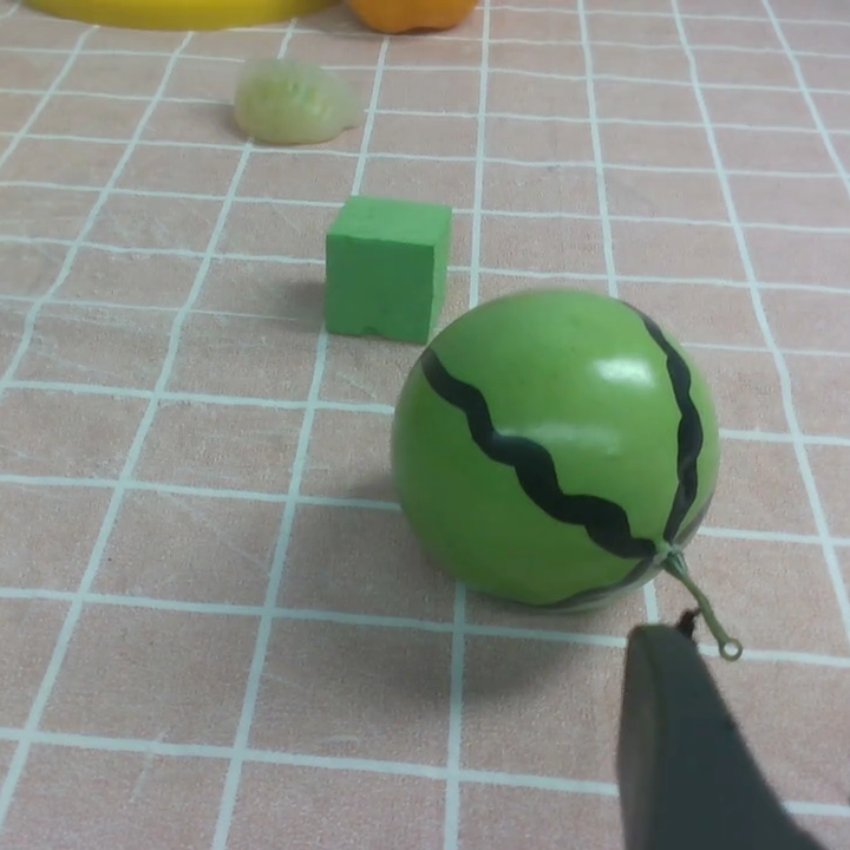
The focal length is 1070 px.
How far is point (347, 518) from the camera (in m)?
0.299
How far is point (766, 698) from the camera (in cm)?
25.7
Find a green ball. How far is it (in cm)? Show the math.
Position in the image: (554, 446)
Edge pixels: (395, 407), (715, 487)
Span in the image = sqrt((715 - 395)^2 + (487 - 407)^2) = 330 px
Physical span: about 7.6 cm
Distance from the camera = focal length * physical span / span in the image = 1070 * 7.6 / 330 = 24.6 cm
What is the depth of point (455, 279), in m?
0.385
